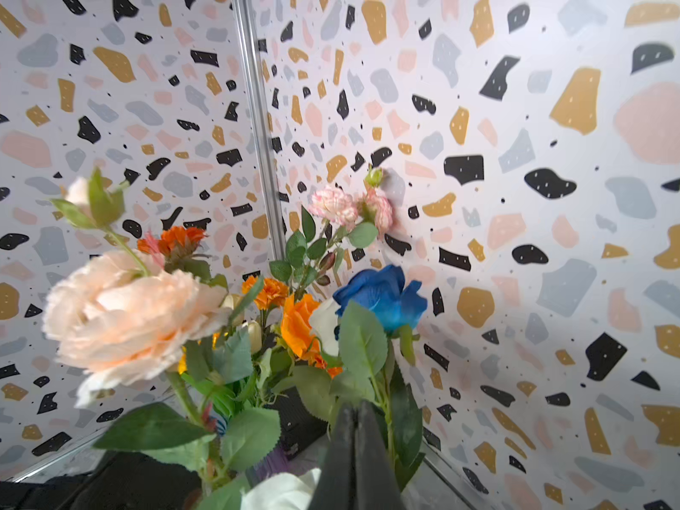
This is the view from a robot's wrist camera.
For the point at (84, 68) and the point at (397, 467), whose distance to the camera is larger? Answer in JSON.
Answer:
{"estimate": "point at (84, 68)"}
So how far away from us is the point at (396, 200) in this picture in m? Answer in JSON.
Answer:
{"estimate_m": 0.475}
Give me the depth of the point at (40, 365). Answer in m. Answer in JSON.
Answer:
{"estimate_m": 0.620}
What distance separates the point at (597, 332) from the camera in m? Answer in JSON.
Answer:
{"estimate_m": 0.298}
